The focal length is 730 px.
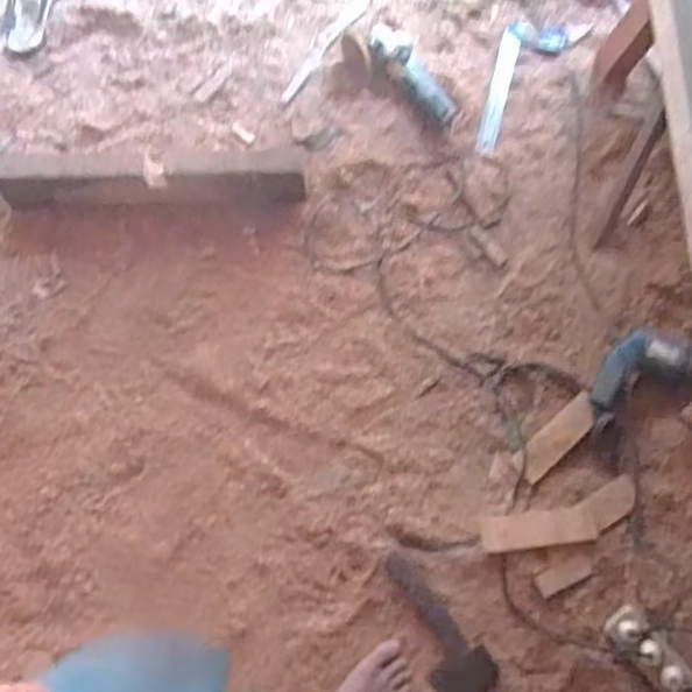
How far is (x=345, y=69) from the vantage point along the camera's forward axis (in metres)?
1.405

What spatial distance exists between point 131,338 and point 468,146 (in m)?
0.734

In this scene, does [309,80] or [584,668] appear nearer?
[584,668]

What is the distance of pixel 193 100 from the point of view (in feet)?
4.697

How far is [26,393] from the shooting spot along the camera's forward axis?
1.331m

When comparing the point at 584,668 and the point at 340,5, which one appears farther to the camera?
the point at 340,5

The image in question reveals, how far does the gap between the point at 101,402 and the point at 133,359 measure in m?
0.096

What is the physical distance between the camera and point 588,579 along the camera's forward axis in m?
1.198

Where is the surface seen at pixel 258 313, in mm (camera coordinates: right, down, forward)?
(-161, -59, 1330)

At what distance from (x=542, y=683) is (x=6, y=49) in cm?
154.4

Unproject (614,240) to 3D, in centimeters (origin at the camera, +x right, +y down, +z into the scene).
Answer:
(49.3, -19.3, 133.5)

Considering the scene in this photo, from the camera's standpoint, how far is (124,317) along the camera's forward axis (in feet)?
4.436

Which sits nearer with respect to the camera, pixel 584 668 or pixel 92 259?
pixel 584 668

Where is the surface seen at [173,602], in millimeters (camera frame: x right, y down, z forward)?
(-288, 428, 1211)

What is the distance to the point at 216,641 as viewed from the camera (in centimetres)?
119.1

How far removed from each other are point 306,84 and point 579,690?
1.183 meters

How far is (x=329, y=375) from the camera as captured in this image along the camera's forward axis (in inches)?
52.16

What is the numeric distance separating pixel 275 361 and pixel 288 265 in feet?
0.610

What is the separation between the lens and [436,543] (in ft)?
4.089

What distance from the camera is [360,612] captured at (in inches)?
47.56

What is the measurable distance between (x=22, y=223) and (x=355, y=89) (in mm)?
689
